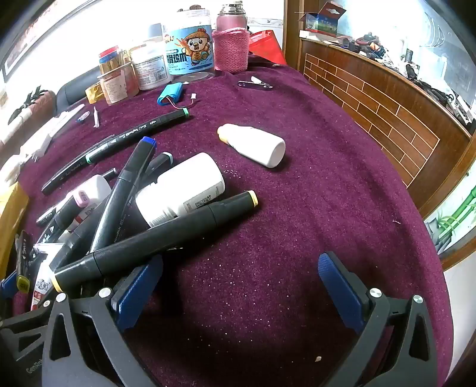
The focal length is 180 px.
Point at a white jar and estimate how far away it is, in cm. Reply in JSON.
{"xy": [184, 187], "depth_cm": 11.2}
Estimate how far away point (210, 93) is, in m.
0.262
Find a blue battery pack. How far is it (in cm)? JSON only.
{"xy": [169, 93], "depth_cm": 24.0}
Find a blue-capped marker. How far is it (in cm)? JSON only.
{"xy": [124, 190], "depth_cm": 10.1}
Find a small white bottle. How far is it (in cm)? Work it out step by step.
Location: (252, 146)
Edge pixels: (244, 156), (257, 128)
Apparent size = √((257 - 244)² + (156 - 128)²) = 31 px
True size ≈ 2.7 cm
Distance = focal length · true size / apparent size = 180 · 2.7 / 31 = 15.7 cm
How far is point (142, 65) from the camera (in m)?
0.261
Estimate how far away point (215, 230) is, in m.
0.124
